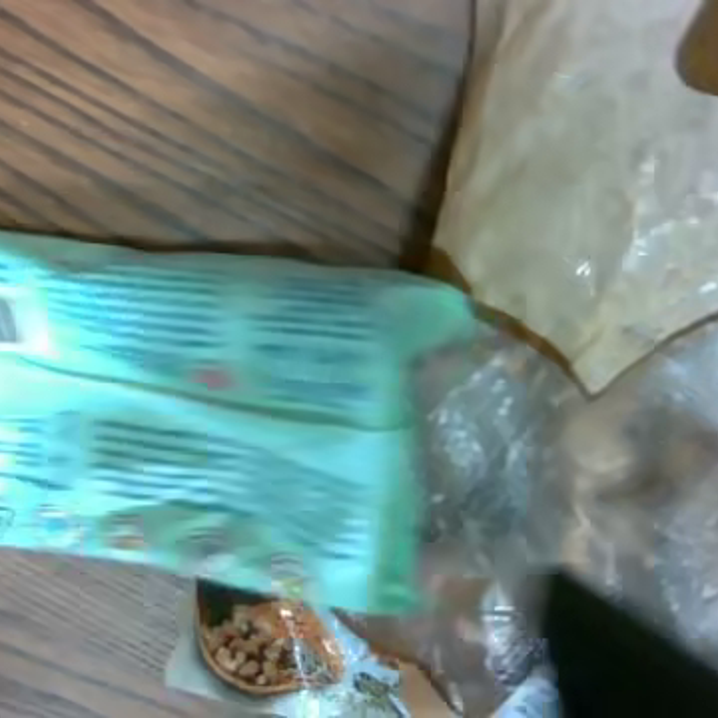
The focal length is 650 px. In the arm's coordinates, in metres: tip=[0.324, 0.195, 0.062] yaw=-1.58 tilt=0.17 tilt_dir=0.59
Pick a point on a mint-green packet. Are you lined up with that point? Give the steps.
Mint-green packet: at (176, 387)
Spot straight below the gripper: (285, 471)
Offset right in the image ~ -0.022 m
Offset up in the image ~ 0.017 m
Image right, in the arm's axes = (cos(yaw), sin(yaw)) = (cos(-1.58), sin(-1.58)) = (-0.009, -1.000)
Image up, in the arm's axes = (-sin(yaw), cos(yaw)) = (1.000, -0.009)
Move = offset right * image right + offset up * image up = -0.022 * (-0.009, -1.000) + 0.017 * (1.000, -0.009) = (0.017, 0.022) m
New position = tip + move = (0.324, 0.195) + (0.017, 0.022) = (0.341, 0.217) m
Distance to move = sqrt(0.017**2 + 0.022**2) = 0.028 m
Lined up (within 0.02 m)? 0.028 >= 0.02, so no
